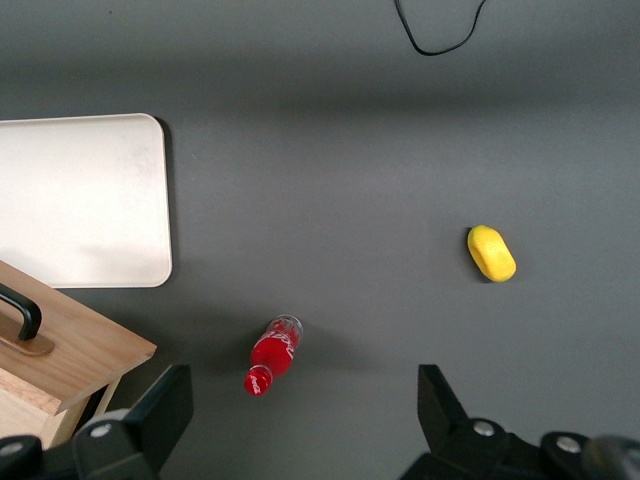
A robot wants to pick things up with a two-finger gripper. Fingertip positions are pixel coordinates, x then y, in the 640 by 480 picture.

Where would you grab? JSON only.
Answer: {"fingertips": [[246, 357], [283, 378]]}

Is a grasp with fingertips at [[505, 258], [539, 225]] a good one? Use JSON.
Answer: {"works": false, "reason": "finger_hits_object"}

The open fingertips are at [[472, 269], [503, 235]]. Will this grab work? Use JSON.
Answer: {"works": true}

